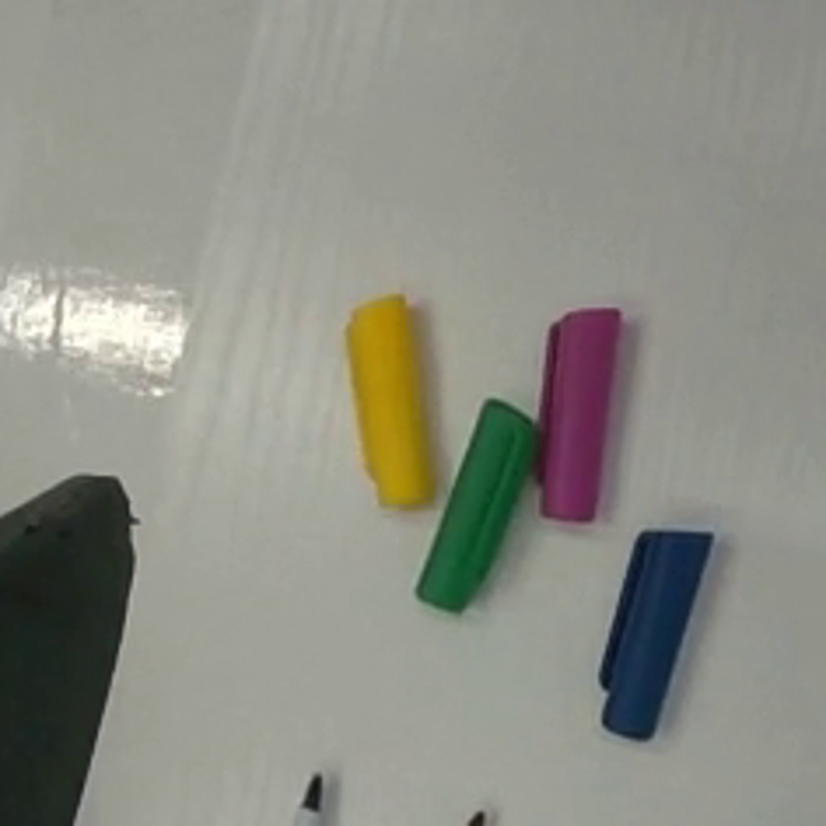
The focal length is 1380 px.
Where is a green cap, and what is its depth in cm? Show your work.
Position in the image: (498, 460)
Edge pixels: (444, 610), (517, 409)
Apparent size = √((517 - 444)² + (610 - 409)²) = 214 px
Real size ≈ 4.2 cm
Distance from the camera = focal length × real size / apparent size = 1380 × 4.2 / 214 = 27.1 cm
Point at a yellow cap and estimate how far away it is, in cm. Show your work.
Position in the image: (383, 334)
Edge pixels: (375, 301), (406, 505)
Apparent size = √((406 - 375)² + (505 - 301)²) = 206 px
Real size ≈ 4.1 cm
Distance from the camera = focal length × real size / apparent size = 1380 × 4.1 / 206 = 27.5 cm
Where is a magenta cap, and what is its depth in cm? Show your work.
Position in the image: (582, 337)
Edge pixels: (561, 520), (588, 308)
Apparent size = √((588 - 561)² + (520 - 308)²) = 214 px
Real size ≈ 4.1 cm
Distance from the camera = focal length × real size / apparent size = 1380 × 4.1 / 214 = 26.4 cm
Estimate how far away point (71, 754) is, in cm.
13.1
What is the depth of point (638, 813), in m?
0.267
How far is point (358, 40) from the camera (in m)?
0.289
